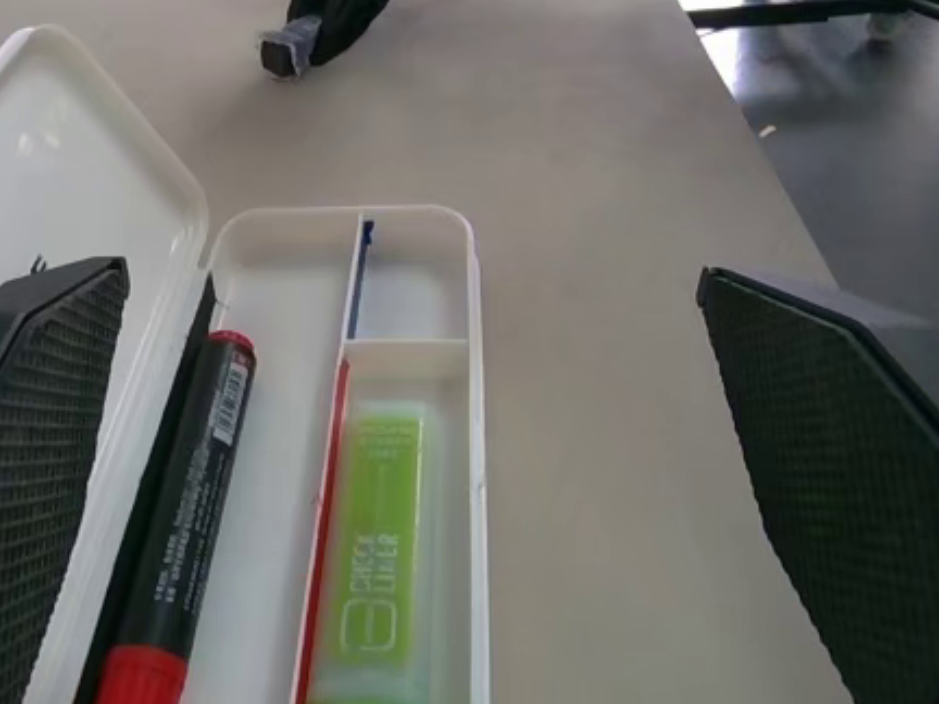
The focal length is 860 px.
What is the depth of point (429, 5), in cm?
42.4
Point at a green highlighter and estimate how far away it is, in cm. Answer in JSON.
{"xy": [370, 676], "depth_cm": 17.3}
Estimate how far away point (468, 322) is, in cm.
25.1
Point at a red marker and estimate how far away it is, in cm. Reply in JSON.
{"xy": [144, 672], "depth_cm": 18.1}
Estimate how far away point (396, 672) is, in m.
0.174
